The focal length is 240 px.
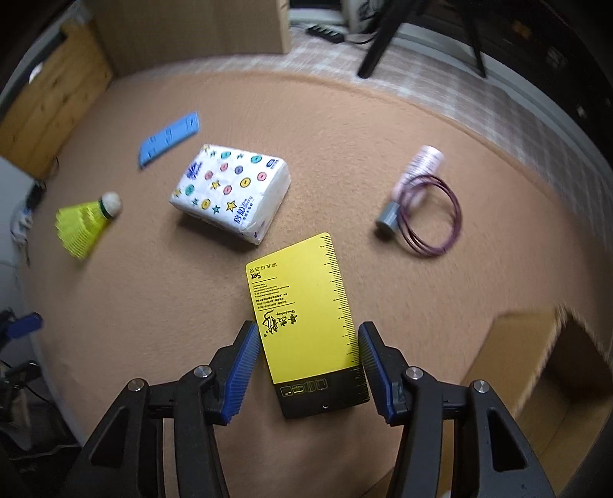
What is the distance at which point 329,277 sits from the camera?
0.129 meters

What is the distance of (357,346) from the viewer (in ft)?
0.393

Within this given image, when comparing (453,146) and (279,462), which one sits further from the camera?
(453,146)

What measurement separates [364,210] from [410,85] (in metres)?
0.175

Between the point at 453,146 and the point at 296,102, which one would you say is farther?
the point at 296,102

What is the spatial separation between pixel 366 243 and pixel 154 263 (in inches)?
6.89

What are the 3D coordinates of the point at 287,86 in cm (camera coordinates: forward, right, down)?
(19.5, -2.1, -18.9)

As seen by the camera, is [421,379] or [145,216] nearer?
[421,379]

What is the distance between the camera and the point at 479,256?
0.464 ft

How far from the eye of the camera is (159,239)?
0.589ft

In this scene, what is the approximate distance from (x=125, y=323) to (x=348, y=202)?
22.4 centimetres

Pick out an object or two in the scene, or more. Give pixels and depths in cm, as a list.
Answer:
- yellow card [303,303]: 12.5 cm

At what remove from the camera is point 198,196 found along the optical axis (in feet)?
0.477

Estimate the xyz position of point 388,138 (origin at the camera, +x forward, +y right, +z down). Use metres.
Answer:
(0.168, 0.067, -0.105)

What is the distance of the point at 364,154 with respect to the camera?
16.7 centimetres

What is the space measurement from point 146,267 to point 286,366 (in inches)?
6.04

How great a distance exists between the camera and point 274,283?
0.128 metres

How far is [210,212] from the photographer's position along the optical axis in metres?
0.141
